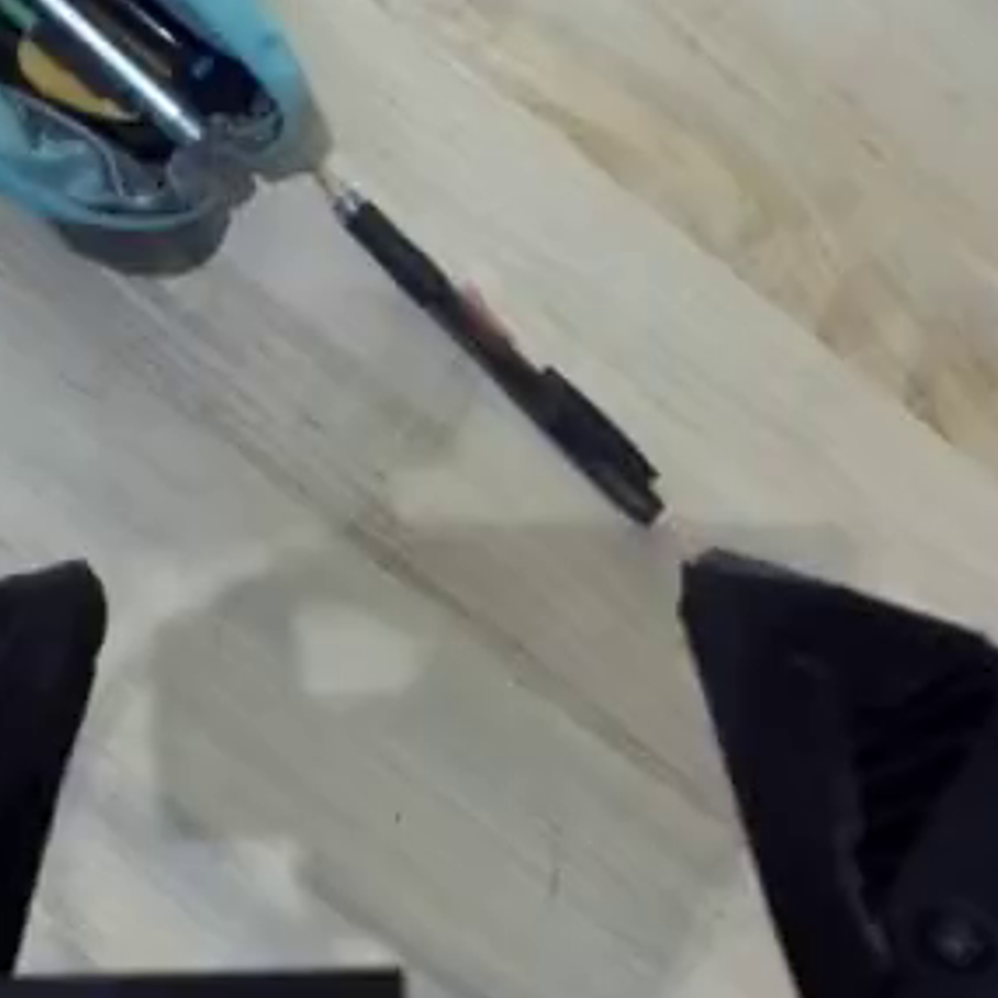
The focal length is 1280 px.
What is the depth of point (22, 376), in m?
0.380
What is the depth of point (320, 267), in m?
0.384
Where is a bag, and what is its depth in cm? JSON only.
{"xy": [138, 204], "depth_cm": 32.7}
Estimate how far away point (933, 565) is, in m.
0.391
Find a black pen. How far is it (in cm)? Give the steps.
Location: (597, 446)
Edge pixels: (328, 177), (659, 509)
Size in pixels = √((659 − 328)² + (509 − 177)²) = 469 px
Actual size ≈ 14.0 cm
Distance = focal length × actual size / size in pixels = 1280 × 14.0 / 469 = 38.2 cm
